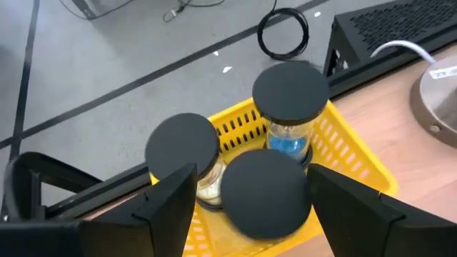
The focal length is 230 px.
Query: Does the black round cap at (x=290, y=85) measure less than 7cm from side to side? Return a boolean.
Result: True
